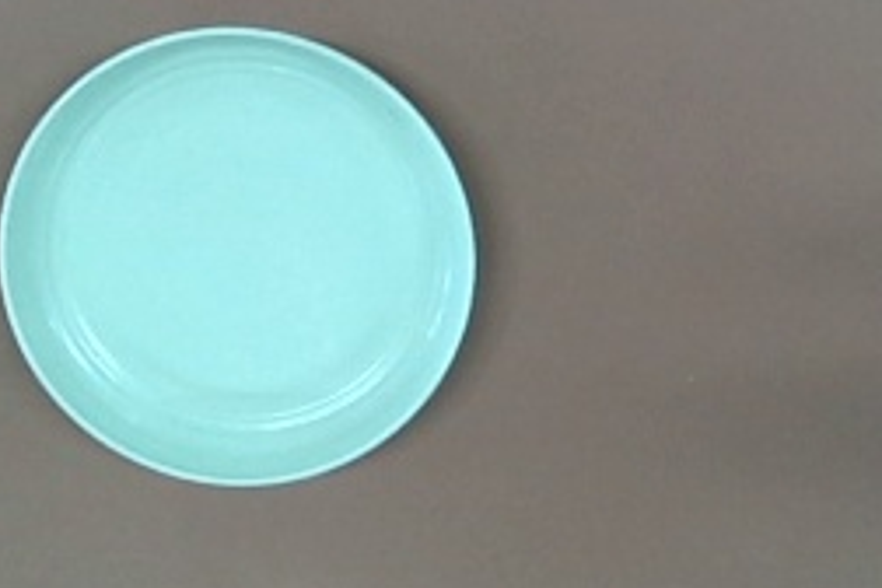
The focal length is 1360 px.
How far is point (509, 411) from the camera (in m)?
0.605
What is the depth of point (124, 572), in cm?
62.2
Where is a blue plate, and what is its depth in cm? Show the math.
Location: (236, 225)
Edge pixels: (1, 257), (474, 257)
Size in pixels = 474 - 1 = 473 px
Real size ~ 19.8 cm
Depth = focal length * real size / size in pixels = 1360 * 19.8 / 473 = 56.9 cm
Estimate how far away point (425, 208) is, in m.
0.575
